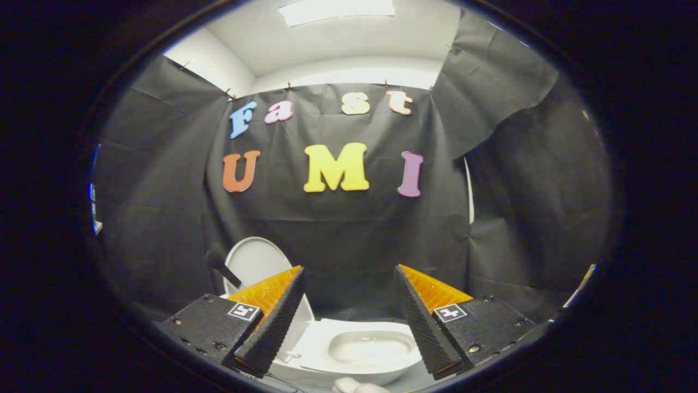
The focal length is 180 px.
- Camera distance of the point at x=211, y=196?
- 970 mm.
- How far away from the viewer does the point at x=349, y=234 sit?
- 1044 mm.
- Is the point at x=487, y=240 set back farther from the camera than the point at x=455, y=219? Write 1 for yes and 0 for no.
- 0
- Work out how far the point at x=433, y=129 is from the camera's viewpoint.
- 1073 mm.
